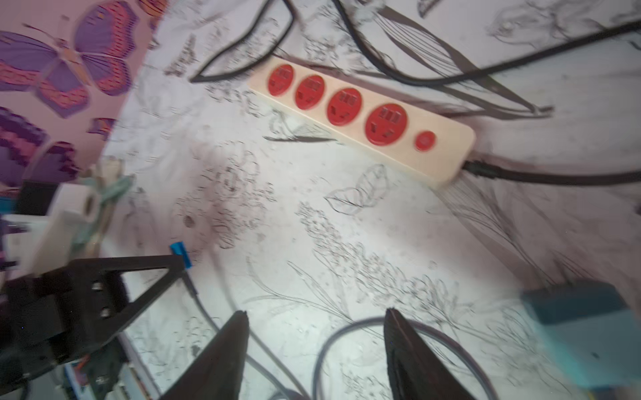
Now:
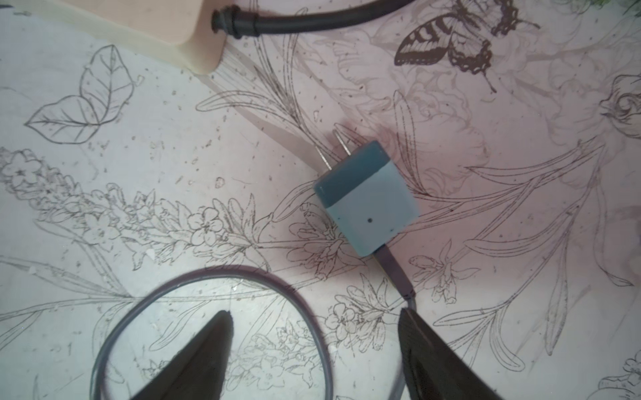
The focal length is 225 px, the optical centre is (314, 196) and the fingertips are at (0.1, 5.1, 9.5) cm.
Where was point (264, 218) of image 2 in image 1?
[464, 305]
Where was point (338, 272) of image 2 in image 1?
[532, 385]
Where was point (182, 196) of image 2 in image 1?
[402, 265]
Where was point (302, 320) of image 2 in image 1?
out of view
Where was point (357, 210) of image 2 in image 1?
[582, 342]
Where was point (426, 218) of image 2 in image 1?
out of view
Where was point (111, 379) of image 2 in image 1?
[323, 369]
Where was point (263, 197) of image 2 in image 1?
[466, 288]
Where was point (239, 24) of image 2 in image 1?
[484, 171]
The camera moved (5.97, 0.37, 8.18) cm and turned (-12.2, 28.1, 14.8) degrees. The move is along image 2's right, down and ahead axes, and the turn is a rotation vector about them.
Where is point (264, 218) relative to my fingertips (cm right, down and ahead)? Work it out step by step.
Match in image 1: (464, 305)
Lens distortion: small
Without the rotation = (464, 305) rotated by (12.2, -28.1, -14.8) degrees = (344, 218)
Disparity in x = 344 - 264 = 80 px
Pixels from centre = 344 - 314 = 30 px
Depth = (focal length · move right - pixels from centre · move ahead) / disparity = (225 · 5.97 - 30 · 8.18) / 80 = (1343.25 - 245.4) / 80 = 1097.85 / 80 = 13.7 cm
Right of the camera = (x - centre x) · depth / focal length = (264 - 314) · 13.7 / 225 = -3.0 cm
Down from the camera = (y - centre y) · depth / focal length = (218 - 196) · 13.7 / 225 = 1.3 cm
Offset = (right, down, depth) - fingertips = (-3.0, 1.3, 13.7) - (0.1, 5.1, 9.5) = (-3.1, -3.8, 4.2) cm
If I closed now, would that point be between the fingertips? no
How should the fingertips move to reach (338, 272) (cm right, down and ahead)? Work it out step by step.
Match in image 1: (532, 385)
Lens distortion: small
Without the rotation = (532, 385) rotated by (12.2, -28.1, -14.8) degrees = (388, 251)
Disparity in x = 388 - 338 = 50 px
Pixels from centre = 388 - 314 = 74 px
Depth = (focal length · move right - pixels from centre · move ahead) / disparity = (225 · 5.97 - 74 · 8.18) / 50 = (1343.25 - 605.32) / 50 = 737.93 / 50 = 14.8 cm
Right of the camera ≈ 1.5 cm
Down from the camera ≈ 4.6 cm
Offset = (right, down, depth) - fingertips = (1.5, 4.6, 14.8) - (0.1, 5.1, 9.5) = (1.4, -0.5, 5.3) cm
If I closed now, would that point be between the fingertips? no
